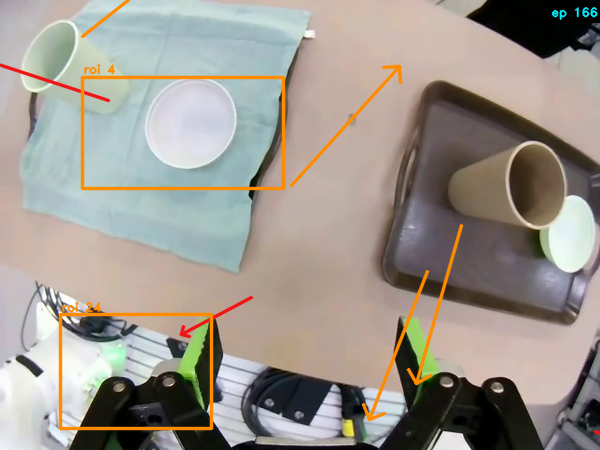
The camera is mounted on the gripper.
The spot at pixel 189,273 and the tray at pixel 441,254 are 34.6cm apart.
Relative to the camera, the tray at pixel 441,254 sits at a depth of 44.6cm.
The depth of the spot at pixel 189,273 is 44.5cm.
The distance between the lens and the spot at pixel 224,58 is 41.8cm.
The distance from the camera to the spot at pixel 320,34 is 42.8cm.
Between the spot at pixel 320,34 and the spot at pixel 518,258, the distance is 44.5cm.
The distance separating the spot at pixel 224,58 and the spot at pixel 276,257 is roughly 28.1cm.
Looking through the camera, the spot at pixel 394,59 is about 43.2cm away.
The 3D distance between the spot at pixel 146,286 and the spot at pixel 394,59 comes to 47.6cm.
